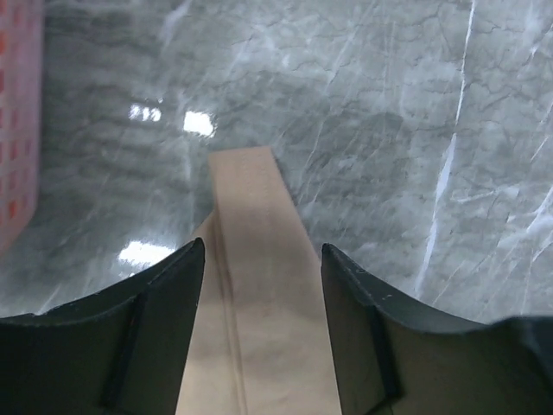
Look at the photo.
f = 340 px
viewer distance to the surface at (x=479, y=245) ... 17.8 centimeters.
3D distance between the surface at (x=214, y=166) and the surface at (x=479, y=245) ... 14.4 centimeters.
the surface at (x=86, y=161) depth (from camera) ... 15.2 centimeters.
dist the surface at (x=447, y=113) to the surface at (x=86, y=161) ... 17.0 centimeters.
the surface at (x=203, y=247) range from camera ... 15.3 centimeters.
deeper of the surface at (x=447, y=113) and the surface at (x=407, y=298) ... The surface at (x=447, y=113).
